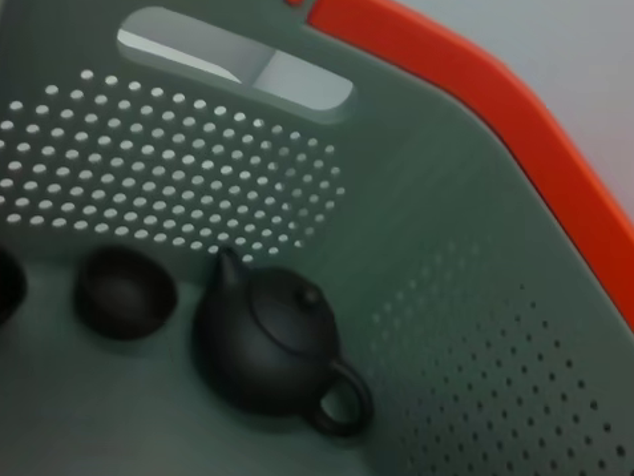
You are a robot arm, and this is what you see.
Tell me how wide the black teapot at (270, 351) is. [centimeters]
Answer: 8.6 centimetres.
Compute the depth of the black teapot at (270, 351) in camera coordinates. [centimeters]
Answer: 36.6 centimetres.
